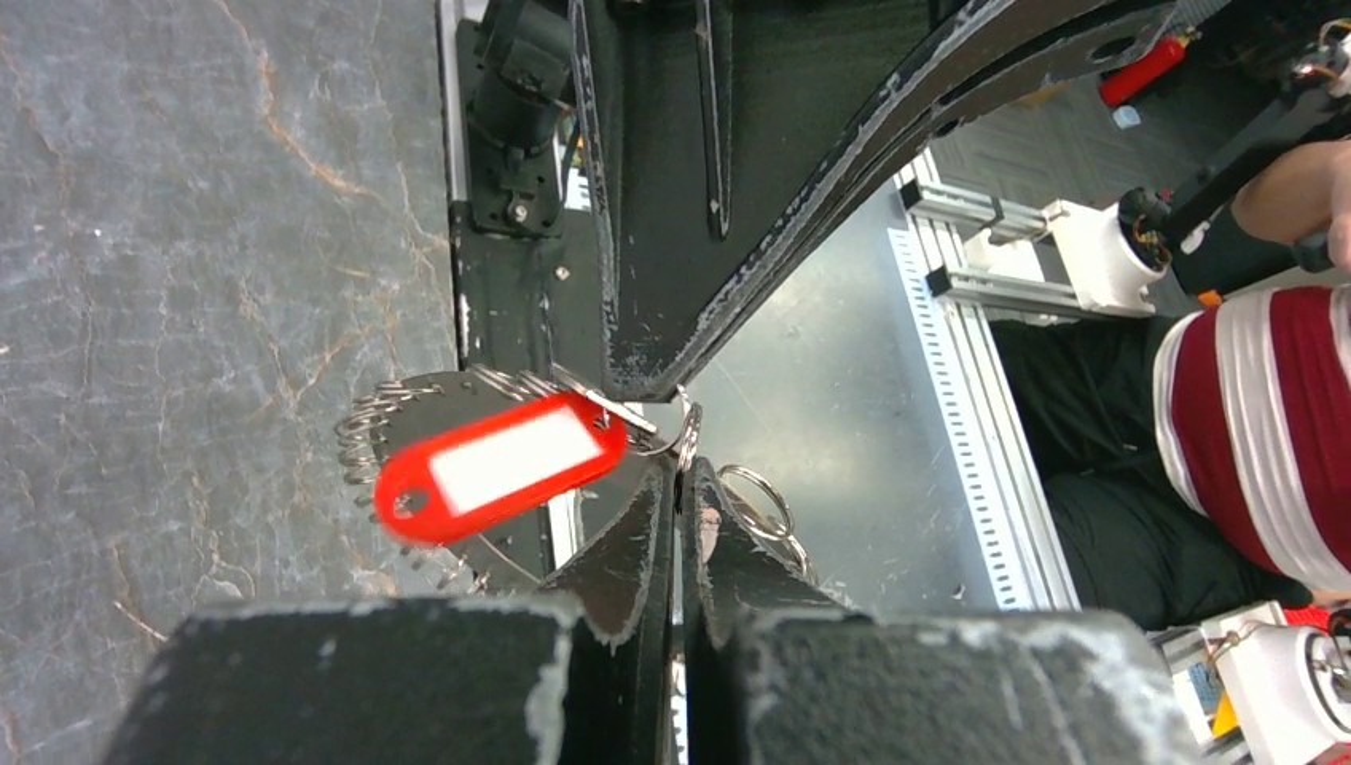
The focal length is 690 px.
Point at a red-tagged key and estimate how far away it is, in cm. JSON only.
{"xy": [470, 477], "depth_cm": 12.5}
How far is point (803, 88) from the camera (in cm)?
11.8
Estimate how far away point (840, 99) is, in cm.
11.6
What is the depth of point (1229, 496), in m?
0.767
